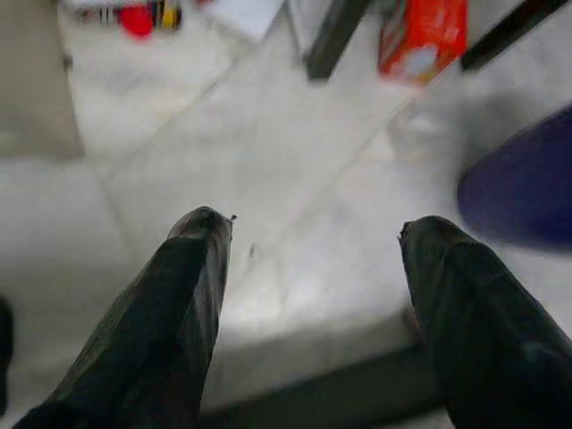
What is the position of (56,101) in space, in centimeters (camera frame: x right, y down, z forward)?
(-33.9, -16.5, 53.7)

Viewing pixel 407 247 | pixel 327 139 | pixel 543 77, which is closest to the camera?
pixel 407 247

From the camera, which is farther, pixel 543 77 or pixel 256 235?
pixel 543 77

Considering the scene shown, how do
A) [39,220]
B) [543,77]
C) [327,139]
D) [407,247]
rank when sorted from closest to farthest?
[407,247], [39,220], [327,139], [543,77]

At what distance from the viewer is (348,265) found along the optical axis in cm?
67.7

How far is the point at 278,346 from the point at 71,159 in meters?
0.460

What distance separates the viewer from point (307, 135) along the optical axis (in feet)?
2.253

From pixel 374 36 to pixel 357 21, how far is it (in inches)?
9.24

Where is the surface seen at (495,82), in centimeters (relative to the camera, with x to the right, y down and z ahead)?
(47.3, -29.4, 81.6)

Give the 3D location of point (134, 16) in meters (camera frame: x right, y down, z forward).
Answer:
(-0.259, -0.336, 0.619)

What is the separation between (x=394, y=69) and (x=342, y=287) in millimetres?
431

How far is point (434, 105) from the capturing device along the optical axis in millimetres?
765

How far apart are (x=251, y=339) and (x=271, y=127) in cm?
38.0

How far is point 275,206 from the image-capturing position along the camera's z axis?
663mm

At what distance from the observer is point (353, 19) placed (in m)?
0.525

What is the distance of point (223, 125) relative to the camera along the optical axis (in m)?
0.660

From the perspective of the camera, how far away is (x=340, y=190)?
2.260 ft

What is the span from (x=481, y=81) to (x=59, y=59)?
834 mm

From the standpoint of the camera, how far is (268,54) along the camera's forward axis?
27.05 inches

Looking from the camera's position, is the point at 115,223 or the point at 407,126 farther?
the point at 407,126

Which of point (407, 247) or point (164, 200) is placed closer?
point (407, 247)

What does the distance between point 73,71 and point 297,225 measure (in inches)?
18.44

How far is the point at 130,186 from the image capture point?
620mm
